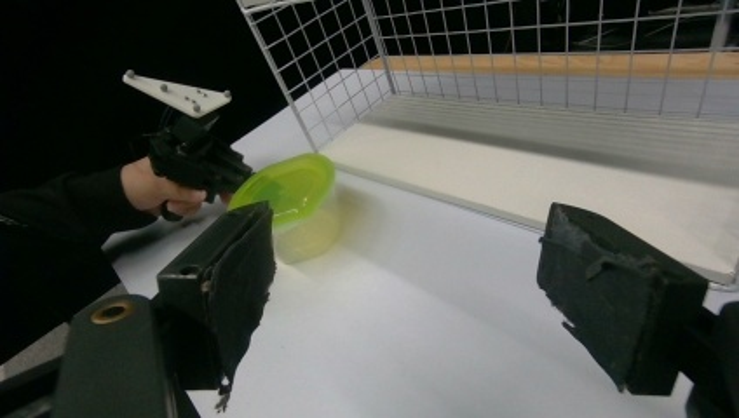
| pixel 258,387 / the tub at 288,197 distance | 17.3 cm |
| 3D distance between pixel 455,155 and pixel 358,357 | 21.3 cm |
| the tub at 288,197 distance from lens | 37.1 cm |
| camera-to-pixel 68,138 distance | 74.7 cm |
| real distance pixel 68,138 to pixel 645,209 | 93.7 cm |
| viewer distance to pixel 358,357 | 25.9 cm |
| larger camera distance pixel 258,387 or pixel 455,155 | pixel 455,155 |
| distance from pixel 610,185 to pixel 379,370 | 21.6 cm |
